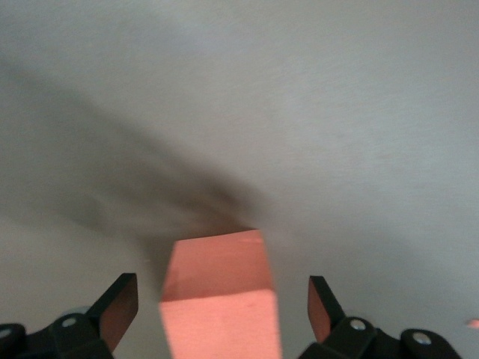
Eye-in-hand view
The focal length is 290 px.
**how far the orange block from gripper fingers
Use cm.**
approximately 2.9 centimetres

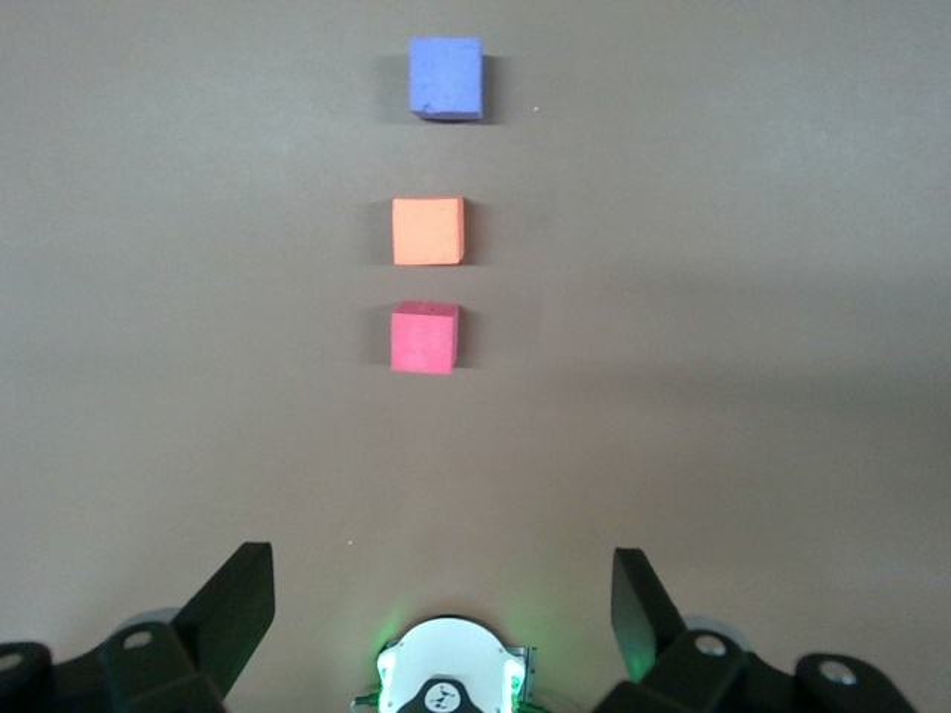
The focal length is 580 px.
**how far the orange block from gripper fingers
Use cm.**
approximately 41.1 centimetres

